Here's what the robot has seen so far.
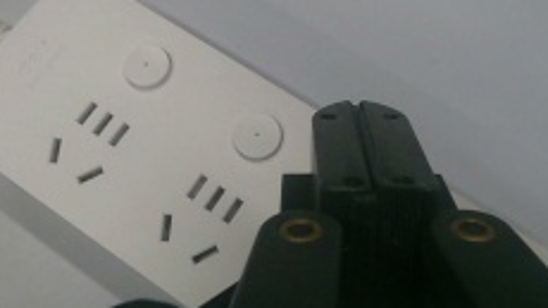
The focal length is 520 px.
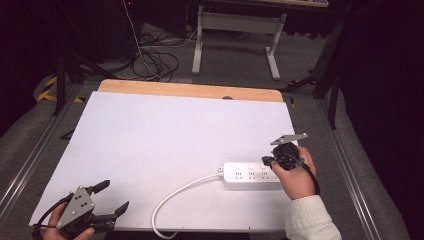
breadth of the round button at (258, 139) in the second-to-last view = 1.4 cm
